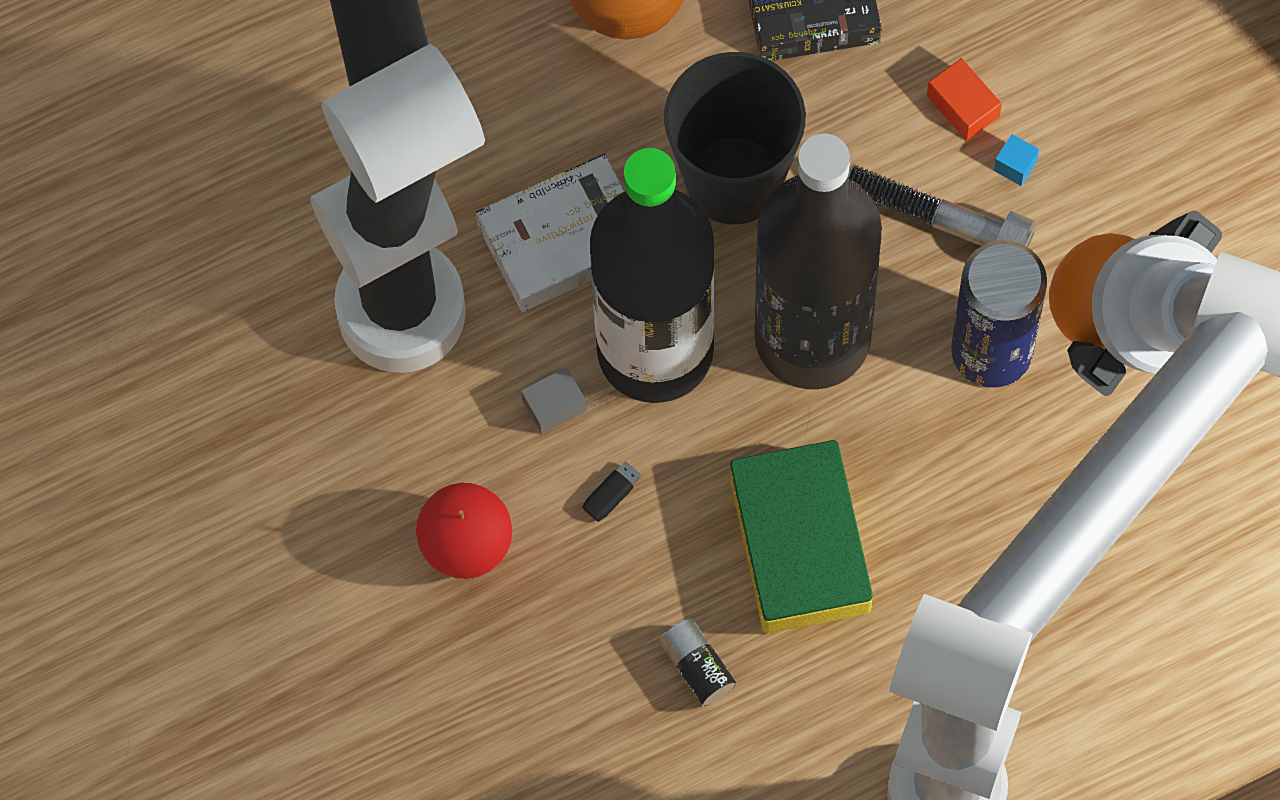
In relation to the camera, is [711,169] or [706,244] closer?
[706,244]

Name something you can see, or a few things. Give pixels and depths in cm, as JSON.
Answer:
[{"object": "bottle", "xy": [653, 284], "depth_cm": 273.0}, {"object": "cup", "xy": [734, 132], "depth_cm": 296.7}]

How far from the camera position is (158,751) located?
2.844 metres

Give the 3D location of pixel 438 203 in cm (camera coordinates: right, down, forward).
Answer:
(-12.3, -12.0, 275.1)

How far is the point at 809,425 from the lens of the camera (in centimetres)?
291.0

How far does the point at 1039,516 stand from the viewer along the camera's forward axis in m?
2.448

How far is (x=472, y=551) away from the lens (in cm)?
283.4

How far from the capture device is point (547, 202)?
2.937 m

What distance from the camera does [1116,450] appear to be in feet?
8.099

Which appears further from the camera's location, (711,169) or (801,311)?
(711,169)

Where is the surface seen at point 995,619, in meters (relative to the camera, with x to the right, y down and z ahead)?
(0.189, 0.117, 2.399)

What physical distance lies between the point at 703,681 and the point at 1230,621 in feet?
1.109

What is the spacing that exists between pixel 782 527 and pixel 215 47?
1.676 ft

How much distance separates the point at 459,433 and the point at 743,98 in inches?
11.20

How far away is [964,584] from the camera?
2.873 meters

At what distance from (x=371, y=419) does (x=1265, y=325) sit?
0.654m

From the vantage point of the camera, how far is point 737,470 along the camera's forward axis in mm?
2864
